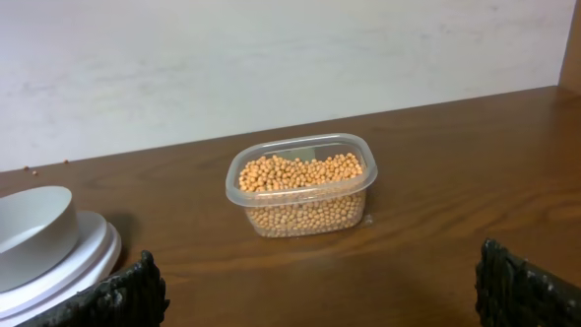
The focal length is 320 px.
* **lateral gap from the gripper to the white scale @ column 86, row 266:** 22 centimeters to the left
* **fingertips to the bowl @ column 37, row 214:** 40 centimeters
* **end effector approach offset of the white scale:** 17 centimeters
